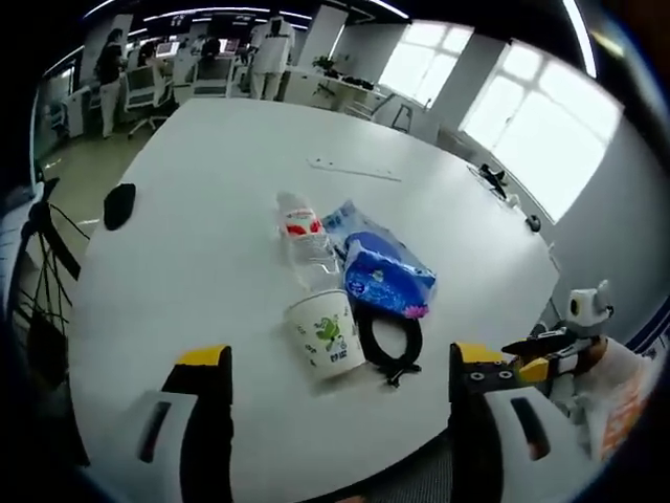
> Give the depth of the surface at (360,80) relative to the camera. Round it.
2.77 m
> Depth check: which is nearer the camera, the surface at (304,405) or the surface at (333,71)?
the surface at (304,405)
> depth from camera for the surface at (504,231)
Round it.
0.77 m
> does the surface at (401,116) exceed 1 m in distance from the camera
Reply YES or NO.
YES
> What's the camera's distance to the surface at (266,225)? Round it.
0.33 m
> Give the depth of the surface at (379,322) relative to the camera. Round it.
0.29 m
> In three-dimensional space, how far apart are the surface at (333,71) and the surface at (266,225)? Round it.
3.59 m
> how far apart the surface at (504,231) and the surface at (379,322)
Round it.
0.84 m
